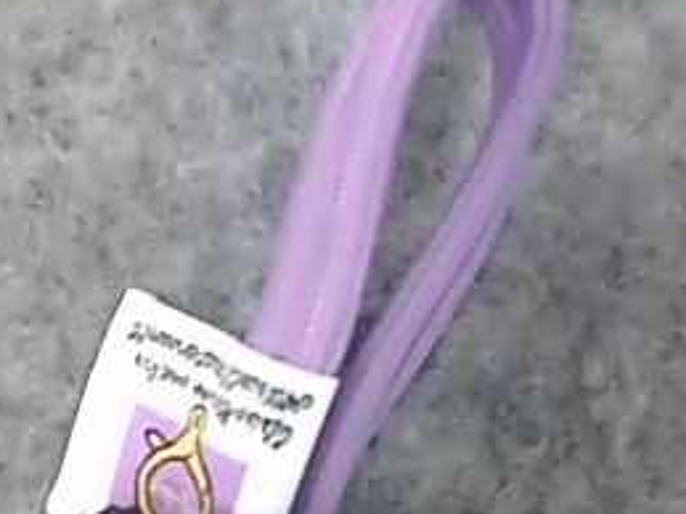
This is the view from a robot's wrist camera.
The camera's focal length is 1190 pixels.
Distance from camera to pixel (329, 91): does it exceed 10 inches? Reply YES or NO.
NO
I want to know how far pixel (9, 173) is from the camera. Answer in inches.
5.5 inches
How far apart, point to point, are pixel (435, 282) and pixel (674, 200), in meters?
0.032 meters
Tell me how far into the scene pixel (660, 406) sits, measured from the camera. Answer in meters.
0.147 meters
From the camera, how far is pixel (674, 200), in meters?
0.153 meters
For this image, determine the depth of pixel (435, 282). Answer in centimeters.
14.5 centimeters
